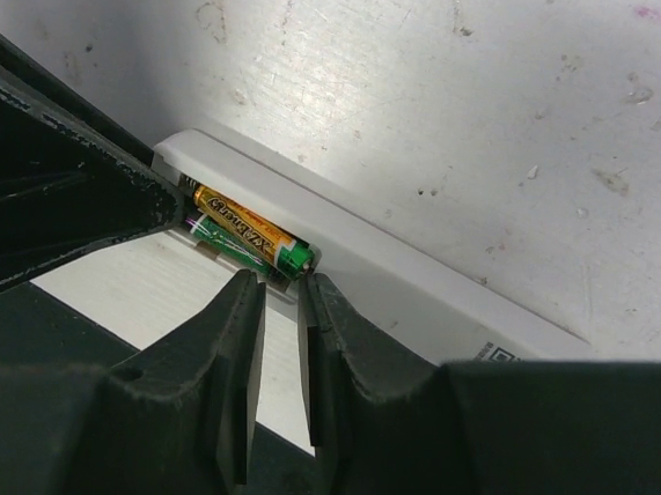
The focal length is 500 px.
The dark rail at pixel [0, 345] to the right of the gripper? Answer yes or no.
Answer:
no
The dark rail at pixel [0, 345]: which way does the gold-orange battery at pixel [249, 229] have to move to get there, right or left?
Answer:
left
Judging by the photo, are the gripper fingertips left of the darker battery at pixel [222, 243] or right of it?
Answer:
right
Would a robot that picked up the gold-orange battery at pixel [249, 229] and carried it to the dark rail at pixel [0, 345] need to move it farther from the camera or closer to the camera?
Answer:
farther
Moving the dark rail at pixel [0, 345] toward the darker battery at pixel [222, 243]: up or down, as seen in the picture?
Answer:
up
